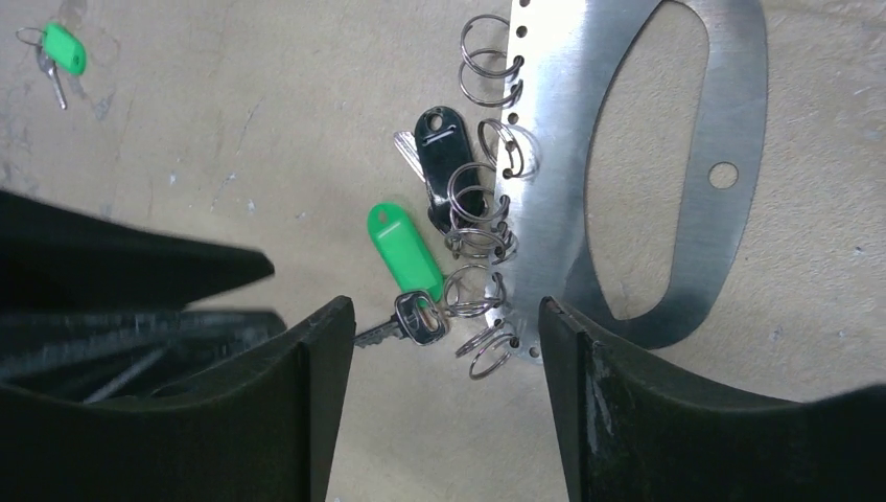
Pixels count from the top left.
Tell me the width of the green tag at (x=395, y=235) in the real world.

Approximately 19mm

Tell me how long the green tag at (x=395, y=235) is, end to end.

Approximately 46mm

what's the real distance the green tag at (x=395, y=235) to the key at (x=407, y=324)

Approximately 40mm

